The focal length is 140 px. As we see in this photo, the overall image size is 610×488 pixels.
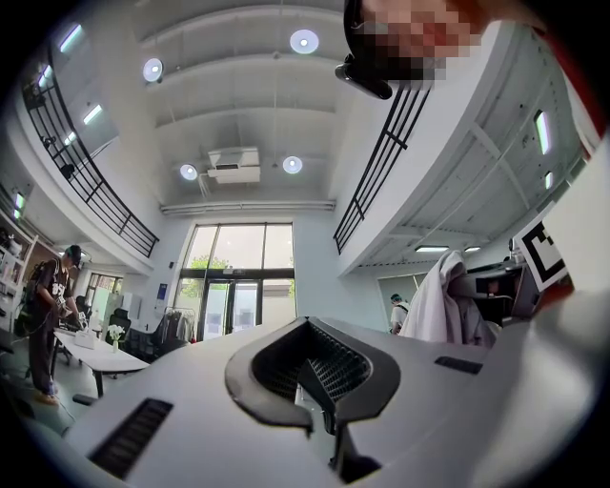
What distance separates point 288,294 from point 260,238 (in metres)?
1.971

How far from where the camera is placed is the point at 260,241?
4423mm

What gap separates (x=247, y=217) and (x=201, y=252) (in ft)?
6.085

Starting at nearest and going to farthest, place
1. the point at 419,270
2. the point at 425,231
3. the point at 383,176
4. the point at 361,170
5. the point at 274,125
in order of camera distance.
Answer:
the point at 383,176, the point at 425,231, the point at 361,170, the point at 274,125, the point at 419,270

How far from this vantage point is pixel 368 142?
8.034 feet

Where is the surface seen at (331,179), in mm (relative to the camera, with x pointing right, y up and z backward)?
(796, 2080, -4178)

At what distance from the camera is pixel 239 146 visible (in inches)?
145.42

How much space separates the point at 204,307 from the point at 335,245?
420.0 cm

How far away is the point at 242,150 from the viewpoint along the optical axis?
3216mm

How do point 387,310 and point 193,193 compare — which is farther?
point 193,193

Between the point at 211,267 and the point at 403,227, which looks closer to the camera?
the point at 403,227

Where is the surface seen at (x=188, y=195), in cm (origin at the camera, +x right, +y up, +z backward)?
(-444.7, 193.7, -441.3)

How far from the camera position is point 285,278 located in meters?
3.942

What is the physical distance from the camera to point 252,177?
3.920 meters

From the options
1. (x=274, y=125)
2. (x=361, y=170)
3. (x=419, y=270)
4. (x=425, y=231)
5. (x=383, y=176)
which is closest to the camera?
(x=383, y=176)

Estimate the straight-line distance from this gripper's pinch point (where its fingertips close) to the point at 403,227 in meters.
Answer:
2.934

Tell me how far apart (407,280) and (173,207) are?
27.240ft

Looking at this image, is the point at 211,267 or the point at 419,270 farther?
the point at 419,270

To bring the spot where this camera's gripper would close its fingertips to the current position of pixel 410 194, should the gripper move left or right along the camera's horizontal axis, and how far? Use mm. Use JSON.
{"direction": "right", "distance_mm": 1286}

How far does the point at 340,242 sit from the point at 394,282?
7.160ft

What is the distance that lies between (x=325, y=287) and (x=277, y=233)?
2.300m

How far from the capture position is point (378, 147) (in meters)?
2.019

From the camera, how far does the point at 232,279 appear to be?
3.687 m

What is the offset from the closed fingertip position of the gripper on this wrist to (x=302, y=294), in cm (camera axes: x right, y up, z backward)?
(-8.2, -120.3, -351.6)

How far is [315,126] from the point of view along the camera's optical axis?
340.5 centimetres

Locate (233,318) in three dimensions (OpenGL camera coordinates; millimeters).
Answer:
(-1866, -1862, -3260)

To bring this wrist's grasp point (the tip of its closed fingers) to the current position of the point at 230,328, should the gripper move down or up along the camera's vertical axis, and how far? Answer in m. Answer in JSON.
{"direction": "down", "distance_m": 2.027}
